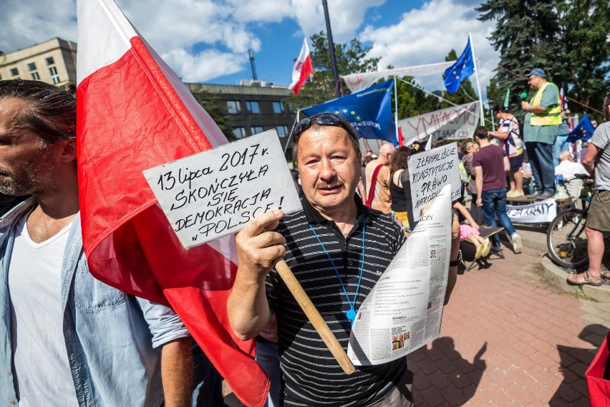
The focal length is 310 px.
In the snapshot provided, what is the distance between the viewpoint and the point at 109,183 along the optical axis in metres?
1.16

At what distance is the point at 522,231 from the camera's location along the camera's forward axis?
19.9 feet

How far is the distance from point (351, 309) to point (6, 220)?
1.71 metres

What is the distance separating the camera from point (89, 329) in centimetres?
133

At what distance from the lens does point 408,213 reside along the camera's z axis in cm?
179

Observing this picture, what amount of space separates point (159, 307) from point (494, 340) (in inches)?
130

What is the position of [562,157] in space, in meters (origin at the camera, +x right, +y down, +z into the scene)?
(5.02, -0.90, 6.10)

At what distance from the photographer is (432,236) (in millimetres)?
1281

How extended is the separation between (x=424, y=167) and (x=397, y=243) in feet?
1.34

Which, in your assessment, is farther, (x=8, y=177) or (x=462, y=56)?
(x=462, y=56)

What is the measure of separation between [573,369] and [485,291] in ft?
5.33

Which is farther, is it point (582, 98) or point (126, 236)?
point (582, 98)

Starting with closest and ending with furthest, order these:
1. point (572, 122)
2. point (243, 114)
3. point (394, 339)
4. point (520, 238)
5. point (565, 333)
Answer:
1. point (394, 339)
2. point (565, 333)
3. point (520, 238)
4. point (572, 122)
5. point (243, 114)

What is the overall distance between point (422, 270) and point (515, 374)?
7.66ft

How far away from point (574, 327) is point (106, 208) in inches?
165

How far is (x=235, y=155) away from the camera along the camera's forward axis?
1.05 m

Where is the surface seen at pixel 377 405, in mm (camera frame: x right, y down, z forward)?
(350, 971, 1507)

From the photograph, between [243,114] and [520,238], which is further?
[243,114]

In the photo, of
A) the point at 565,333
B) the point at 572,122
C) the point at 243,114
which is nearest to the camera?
the point at 565,333

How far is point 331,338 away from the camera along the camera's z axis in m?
1.07

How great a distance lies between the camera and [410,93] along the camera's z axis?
33.5 metres

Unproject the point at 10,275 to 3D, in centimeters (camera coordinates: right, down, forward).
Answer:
(-135, 33, 143)

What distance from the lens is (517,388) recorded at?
8.40ft
